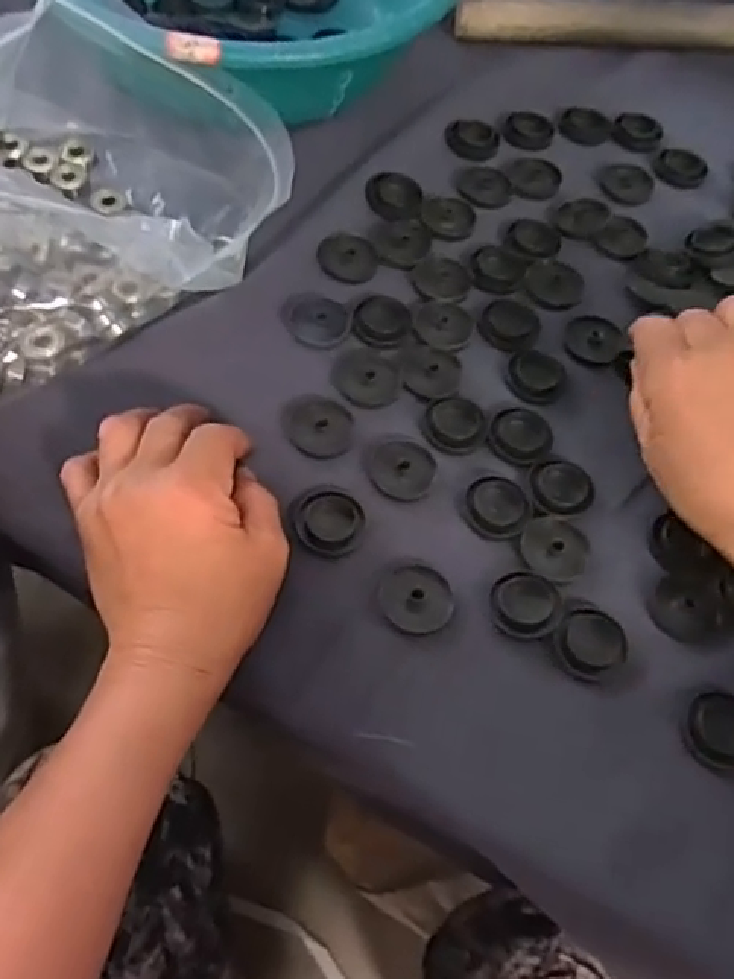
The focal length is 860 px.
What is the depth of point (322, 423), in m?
0.42
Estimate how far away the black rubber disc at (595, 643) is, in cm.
38.3
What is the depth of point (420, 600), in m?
0.39
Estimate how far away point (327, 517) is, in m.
0.40
